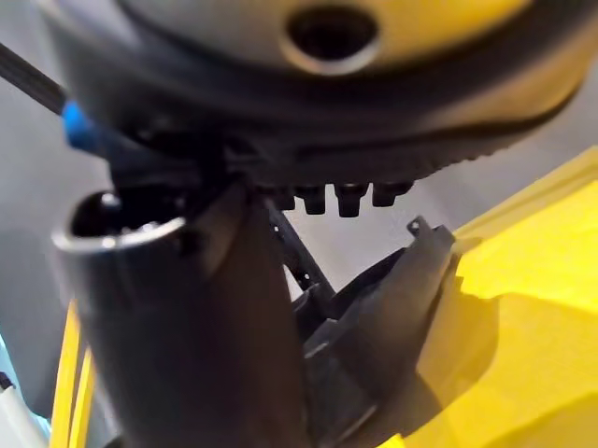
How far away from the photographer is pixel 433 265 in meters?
0.158

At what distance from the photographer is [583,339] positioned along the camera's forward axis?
0.291 ft

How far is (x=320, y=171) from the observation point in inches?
2.67

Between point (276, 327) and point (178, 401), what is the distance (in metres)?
0.025

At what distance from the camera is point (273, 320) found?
6.9 cm

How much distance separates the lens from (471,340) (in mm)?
110

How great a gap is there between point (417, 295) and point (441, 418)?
0.056m

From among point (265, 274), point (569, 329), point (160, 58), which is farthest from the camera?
point (569, 329)

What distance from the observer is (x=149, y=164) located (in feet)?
0.198

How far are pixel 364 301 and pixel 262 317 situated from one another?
2.72 inches

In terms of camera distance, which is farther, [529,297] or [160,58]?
[529,297]

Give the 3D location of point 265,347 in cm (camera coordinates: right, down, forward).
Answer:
(-0.9, 2.8, 6.6)

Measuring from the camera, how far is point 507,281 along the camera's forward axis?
0.132 meters

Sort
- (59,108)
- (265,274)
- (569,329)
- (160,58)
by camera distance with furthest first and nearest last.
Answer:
(59,108) → (569,329) → (265,274) → (160,58)

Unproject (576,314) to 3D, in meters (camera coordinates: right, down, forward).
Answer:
(0.096, 0.030, 0.098)

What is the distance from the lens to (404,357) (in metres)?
0.109

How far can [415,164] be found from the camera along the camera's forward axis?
0.219ft

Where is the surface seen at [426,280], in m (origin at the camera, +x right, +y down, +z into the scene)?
(0.063, 0.027, 0.145)

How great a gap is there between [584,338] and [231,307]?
0.363 ft

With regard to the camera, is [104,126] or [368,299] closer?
[104,126]

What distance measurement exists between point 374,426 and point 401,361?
2.6 centimetres

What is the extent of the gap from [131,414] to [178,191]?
1.77 inches
